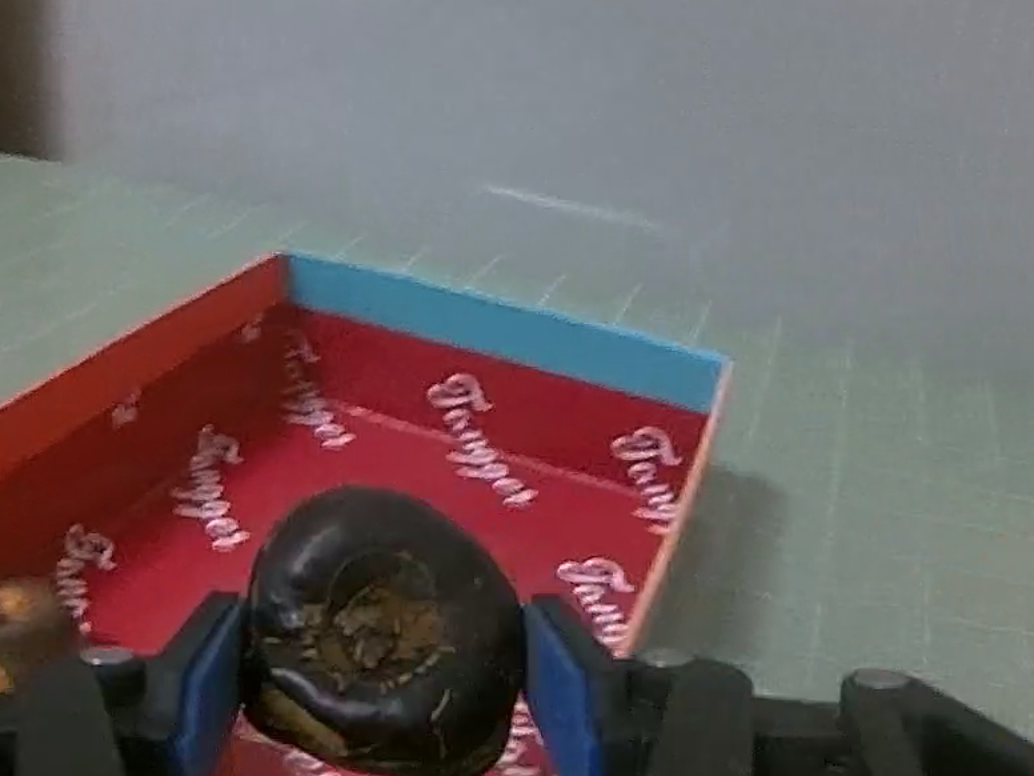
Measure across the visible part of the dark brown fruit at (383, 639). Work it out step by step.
Real size ≈ 3.6 cm
Edges: (357, 770), (413, 498)
Apparent size = √((413 - 357)² + (770 - 498)²) = 278 px
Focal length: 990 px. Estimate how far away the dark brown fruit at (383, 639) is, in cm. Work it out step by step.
Distance from the camera = focal length · real size / apparent size = 990 · 3.6 / 278 = 12.8 cm
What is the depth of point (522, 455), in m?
0.334
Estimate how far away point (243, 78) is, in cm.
59.8
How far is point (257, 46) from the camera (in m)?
0.585
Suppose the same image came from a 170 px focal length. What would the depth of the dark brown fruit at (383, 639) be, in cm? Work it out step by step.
Distance from the camera = focal length · real size / apparent size = 170 · 3.6 / 278 = 2.2 cm
